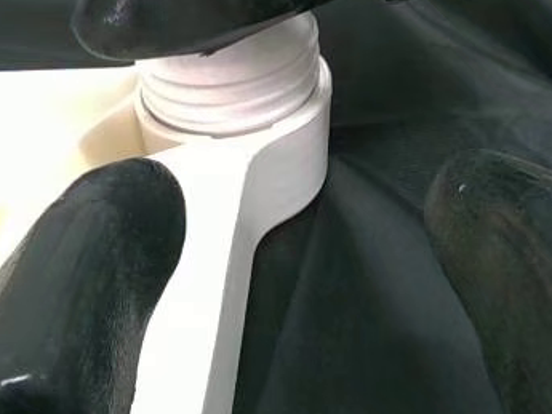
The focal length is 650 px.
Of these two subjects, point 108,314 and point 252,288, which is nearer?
point 108,314

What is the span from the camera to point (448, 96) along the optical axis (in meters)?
0.226

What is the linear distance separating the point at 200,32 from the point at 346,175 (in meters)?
0.088

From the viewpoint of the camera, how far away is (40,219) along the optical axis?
0.076 meters

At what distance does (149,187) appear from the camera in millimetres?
89

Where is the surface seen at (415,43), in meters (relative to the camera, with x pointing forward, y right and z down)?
(0.247, 0.053, -0.063)

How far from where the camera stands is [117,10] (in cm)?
12.5

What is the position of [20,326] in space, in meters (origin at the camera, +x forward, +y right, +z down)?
(0.060, -0.023, 0.011)

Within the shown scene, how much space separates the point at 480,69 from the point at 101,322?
20.3 cm

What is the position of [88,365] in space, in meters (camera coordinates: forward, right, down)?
(0.062, -0.018, 0.015)

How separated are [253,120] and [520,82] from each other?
0.112 m

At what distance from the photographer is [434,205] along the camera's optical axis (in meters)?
0.101

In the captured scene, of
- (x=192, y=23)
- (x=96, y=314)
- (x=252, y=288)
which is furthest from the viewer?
(x=252, y=288)

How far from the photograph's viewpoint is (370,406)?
0.482 feet

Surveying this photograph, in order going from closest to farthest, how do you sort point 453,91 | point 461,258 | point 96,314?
point 96,314
point 461,258
point 453,91

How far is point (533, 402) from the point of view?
72 millimetres

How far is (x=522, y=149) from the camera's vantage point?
0.208m

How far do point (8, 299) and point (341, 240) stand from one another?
12.7 cm

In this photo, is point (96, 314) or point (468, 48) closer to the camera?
point (96, 314)

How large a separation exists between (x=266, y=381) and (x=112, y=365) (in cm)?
8.9

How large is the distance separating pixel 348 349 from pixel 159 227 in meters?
0.081

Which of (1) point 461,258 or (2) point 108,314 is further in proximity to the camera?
(1) point 461,258

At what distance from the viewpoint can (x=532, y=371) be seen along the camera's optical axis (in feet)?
0.234
